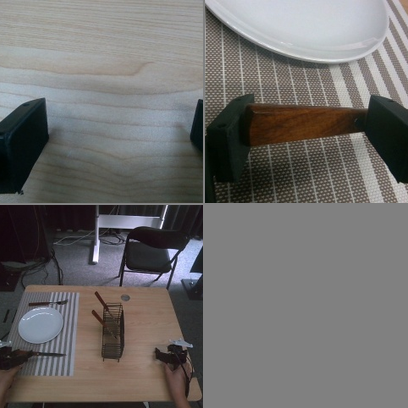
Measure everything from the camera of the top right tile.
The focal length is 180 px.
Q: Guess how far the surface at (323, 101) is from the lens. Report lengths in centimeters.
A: 15.0 centimeters.
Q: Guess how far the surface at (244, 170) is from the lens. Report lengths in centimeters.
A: 10.8 centimeters.
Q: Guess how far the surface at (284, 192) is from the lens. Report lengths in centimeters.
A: 11.0 centimeters.
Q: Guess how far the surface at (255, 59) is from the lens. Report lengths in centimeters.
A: 14.4 centimeters.
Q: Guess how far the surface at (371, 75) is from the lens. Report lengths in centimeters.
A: 18.3 centimeters.
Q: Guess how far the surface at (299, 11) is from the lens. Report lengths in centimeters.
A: 18.4 centimeters.
